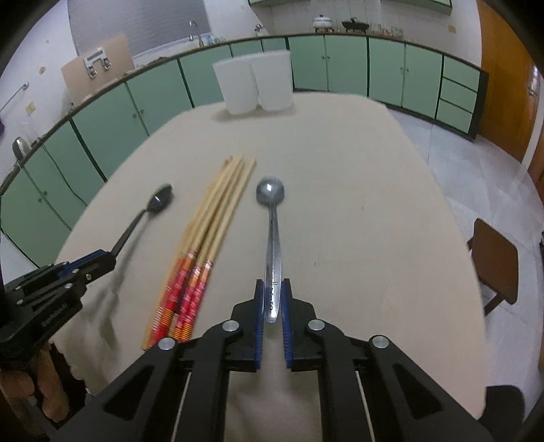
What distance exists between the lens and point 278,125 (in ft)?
1.084

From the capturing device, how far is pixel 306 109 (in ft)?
1.211

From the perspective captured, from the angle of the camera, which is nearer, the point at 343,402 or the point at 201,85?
the point at 343,402

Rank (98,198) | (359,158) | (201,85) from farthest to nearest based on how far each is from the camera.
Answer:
(201,85)
(98,198)
(359,158)

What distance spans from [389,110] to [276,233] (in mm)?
2176

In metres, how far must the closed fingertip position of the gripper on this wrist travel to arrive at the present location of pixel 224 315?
0.049

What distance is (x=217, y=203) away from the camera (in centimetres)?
21.5

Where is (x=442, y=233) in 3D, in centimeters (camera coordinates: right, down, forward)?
(16.9, 0.2, 15.5)

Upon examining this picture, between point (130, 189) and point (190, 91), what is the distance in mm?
1482

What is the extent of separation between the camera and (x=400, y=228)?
0.169 m

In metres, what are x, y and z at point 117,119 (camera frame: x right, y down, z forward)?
(-1.035, -0.754, 0.964)

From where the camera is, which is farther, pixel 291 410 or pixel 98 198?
pixel 98 198

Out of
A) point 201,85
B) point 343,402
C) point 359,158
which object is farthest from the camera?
point 201,85

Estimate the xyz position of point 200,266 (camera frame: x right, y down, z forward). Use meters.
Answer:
(-0.060, 0.029, 0.167)

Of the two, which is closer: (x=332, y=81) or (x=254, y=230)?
(x=254, y=230)

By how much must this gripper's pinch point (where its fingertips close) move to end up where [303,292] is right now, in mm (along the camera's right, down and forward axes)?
(22, 9, 21)

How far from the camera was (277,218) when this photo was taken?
0.198m

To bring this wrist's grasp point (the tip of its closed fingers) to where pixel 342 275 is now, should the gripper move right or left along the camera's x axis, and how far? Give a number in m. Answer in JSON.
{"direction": "right", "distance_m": 0.053}

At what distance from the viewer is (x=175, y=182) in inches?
10.63

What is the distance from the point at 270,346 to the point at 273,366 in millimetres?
14

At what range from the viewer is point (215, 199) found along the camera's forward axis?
222 millimetres

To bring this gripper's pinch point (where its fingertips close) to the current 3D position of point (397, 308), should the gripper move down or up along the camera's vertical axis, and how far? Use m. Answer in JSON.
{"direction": "down", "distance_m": 0.021}

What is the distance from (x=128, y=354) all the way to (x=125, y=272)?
91 mm

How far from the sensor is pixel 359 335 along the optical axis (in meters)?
0.122

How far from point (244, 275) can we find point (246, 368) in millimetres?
103

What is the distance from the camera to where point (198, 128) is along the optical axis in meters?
0.395

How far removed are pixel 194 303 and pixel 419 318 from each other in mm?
173
